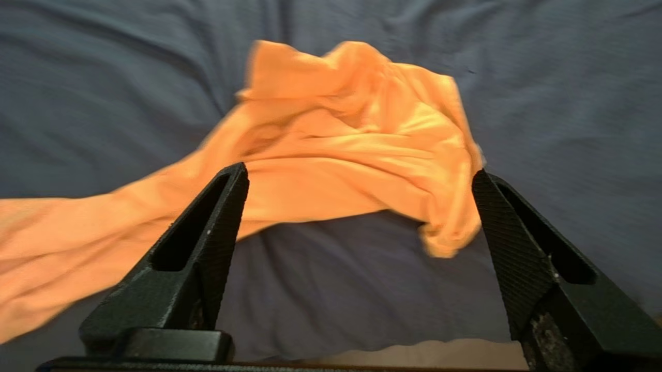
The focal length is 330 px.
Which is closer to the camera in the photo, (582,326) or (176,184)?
(582,326)

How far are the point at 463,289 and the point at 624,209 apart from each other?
18.7 cm

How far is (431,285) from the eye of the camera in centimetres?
33.6

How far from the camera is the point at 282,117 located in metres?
0.355

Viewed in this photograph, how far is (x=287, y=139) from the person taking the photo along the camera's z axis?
345 millimetres

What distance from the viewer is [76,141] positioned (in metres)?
0.387

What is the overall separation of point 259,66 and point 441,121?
0.640 feet

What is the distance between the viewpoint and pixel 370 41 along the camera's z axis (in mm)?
414

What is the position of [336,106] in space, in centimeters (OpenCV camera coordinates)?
(0.4, -9.2, 37.7)

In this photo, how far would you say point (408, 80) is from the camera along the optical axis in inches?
15.15

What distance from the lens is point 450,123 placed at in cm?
35.6

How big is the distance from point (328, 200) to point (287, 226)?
51 mm

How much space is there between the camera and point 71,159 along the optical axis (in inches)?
15.06

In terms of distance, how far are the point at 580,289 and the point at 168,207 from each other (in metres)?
0.344

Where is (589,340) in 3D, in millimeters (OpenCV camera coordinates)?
(57, 34, 72)

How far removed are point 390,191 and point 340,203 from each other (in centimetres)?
5.3

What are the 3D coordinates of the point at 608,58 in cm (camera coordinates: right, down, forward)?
(31.8, -14.9, 37.6)

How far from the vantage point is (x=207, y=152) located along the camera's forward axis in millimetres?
326

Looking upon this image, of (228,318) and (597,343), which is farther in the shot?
(228,318)

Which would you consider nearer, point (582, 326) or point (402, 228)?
point (582, 326)

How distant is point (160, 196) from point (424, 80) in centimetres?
31.5
